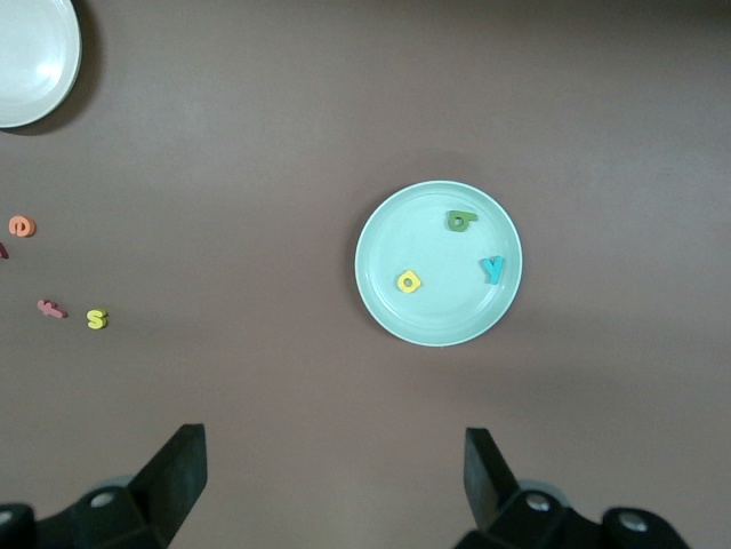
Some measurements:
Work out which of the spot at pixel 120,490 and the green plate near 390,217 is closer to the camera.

the spot at pixel 120,490

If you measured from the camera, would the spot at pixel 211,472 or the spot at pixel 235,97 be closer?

the spot at pixel 235,97

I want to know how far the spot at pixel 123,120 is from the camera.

52.6 centimetres

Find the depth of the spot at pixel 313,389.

57.9 centimetres

